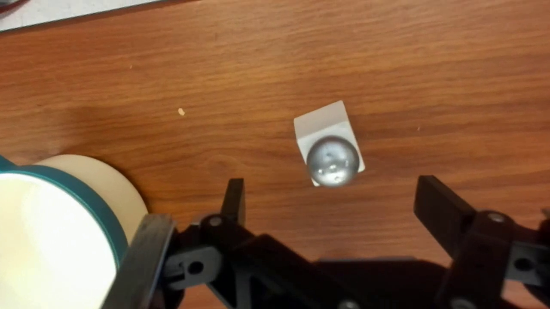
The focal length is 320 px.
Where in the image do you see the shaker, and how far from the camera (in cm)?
(333, 160), 18.1 cm

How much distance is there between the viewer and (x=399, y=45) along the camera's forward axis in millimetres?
216

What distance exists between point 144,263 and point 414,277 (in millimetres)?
77

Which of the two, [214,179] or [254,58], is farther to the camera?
[214,179]

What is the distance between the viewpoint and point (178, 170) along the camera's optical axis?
0.863ft

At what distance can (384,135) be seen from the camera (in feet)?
0.762

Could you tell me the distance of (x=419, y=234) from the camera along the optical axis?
24.9 cm

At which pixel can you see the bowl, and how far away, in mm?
[107,185], 231 mm

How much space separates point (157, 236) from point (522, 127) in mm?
243

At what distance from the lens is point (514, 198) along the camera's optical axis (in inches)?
9.11

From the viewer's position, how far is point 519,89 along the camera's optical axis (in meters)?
0.213

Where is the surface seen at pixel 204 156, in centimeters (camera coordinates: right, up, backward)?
(-5.8, 0.0, -25.7)

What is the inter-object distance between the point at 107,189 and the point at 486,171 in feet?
0.901

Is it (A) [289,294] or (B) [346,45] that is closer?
(A) [289,294]

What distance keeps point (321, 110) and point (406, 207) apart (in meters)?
0.102

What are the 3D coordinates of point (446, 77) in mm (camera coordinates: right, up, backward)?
(117, 54, -217)

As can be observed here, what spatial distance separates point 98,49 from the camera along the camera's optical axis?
245 millimetres

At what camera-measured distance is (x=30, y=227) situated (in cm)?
26.3
